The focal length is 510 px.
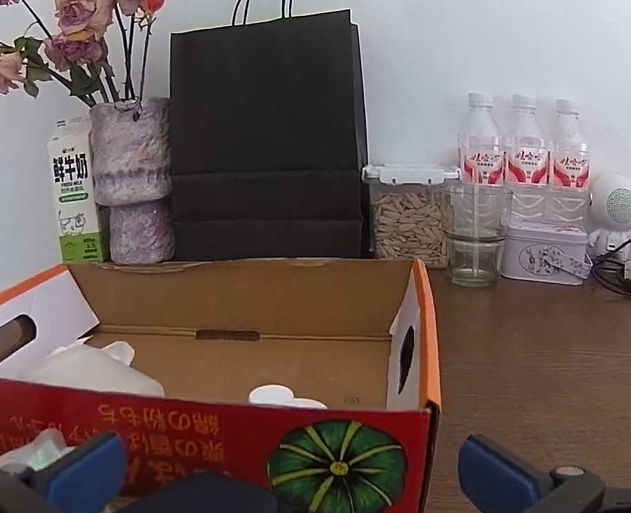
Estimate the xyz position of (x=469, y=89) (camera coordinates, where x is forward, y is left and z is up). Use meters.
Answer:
(0.670, -0.214, 0.236)

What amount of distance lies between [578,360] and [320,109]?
0.407m

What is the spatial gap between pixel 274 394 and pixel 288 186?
0.366 meters

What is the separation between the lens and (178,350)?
42.0 cm

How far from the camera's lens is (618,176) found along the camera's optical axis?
613 millimetres

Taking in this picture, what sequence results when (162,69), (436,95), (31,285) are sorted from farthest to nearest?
(162,69)
(436,95)
(31,285)

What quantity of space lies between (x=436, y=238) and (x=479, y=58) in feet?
0.888

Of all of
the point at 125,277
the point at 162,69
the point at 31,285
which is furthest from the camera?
the point at 162,69

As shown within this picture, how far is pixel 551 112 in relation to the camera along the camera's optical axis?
0.637 m

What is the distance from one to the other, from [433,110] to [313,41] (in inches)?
7.80

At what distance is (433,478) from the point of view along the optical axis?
24.8 centimetres

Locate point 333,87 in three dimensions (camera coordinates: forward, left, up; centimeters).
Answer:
(59.8, -2.2, 20.5)

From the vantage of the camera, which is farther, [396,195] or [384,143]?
[384,143]

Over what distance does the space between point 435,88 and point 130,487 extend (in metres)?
0.631

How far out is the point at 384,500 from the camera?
0.202 metres

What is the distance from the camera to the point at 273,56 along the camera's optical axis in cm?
61.2

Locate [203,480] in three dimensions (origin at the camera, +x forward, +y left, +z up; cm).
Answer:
(19.0, 4.5, -9.0)

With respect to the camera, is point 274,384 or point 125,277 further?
point 125,277

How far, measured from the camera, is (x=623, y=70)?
2.005ft

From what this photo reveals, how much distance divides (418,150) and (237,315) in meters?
0.396

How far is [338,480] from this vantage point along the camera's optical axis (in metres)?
0.201

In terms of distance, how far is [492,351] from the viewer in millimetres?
400

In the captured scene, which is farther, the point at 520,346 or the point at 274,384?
the point at 520,346
